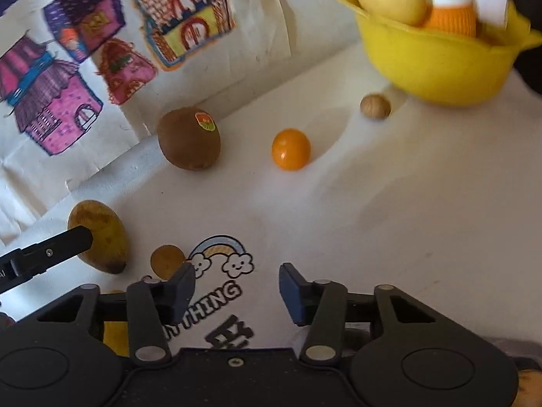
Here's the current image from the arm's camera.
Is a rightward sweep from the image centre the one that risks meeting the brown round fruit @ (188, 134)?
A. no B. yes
A. no
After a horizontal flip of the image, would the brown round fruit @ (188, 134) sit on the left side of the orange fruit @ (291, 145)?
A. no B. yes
A. no
